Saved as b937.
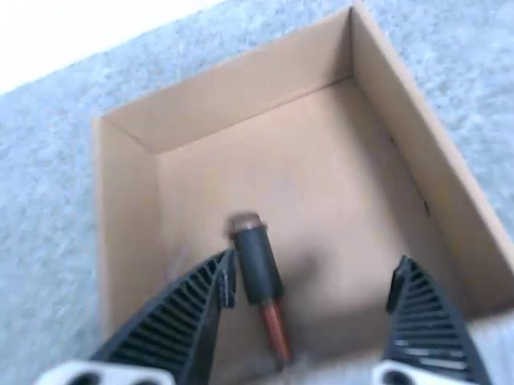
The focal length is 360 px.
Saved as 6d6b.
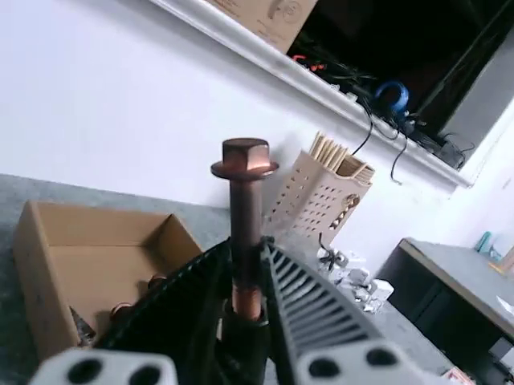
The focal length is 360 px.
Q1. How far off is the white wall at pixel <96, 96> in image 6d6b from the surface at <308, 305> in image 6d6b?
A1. 451 millimetres

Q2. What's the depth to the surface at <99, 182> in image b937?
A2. 186 millimetres

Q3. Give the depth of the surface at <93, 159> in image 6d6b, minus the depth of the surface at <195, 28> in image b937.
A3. 195 millimetres

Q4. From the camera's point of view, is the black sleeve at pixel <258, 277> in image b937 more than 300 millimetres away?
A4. no

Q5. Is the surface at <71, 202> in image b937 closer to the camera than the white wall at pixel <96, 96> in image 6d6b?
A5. yes

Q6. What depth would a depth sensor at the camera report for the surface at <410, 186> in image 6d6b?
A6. 1034 millimetres

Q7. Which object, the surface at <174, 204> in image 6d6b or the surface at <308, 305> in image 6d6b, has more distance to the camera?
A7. the surface at <174, 204> in image 6d6b

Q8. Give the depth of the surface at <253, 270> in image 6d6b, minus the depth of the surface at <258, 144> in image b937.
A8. -104 millimetres

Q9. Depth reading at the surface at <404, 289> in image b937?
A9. 100 millimetres

